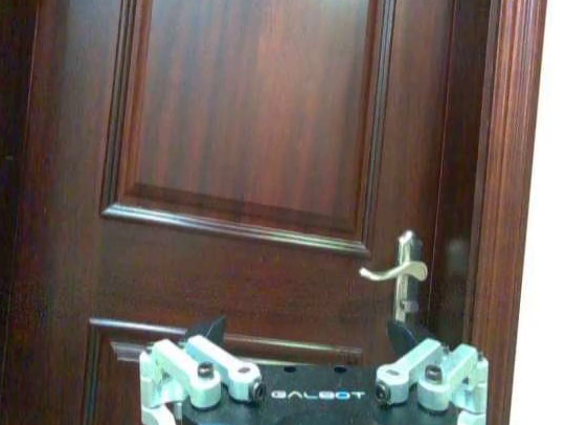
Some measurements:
[request] What's the camera's distance to the door located at [254, 116] in cm? Reply in plain English.
[reply] From the viewpoint of this photo, the door located at [254, 116] is 56.9 cm away.
[request] Would point [76, 101] be more than 30 cm from the camera in this shot? Write 1 for yes and 0 for no.
[reply] 1
[request] how far apart point [514, 41] and the door located at [254, 116]
[cm] Reply in plain English.
[reply] The actual distance between point [514, 41] and the door located at [254, 116] is close to 40.7 cm.
[request] Please tell me the depth of point [50, 314] as seen from the camera. [cm] Reply in plain English.
[reply] The depth of point [50, 314] is 52.9 cm.
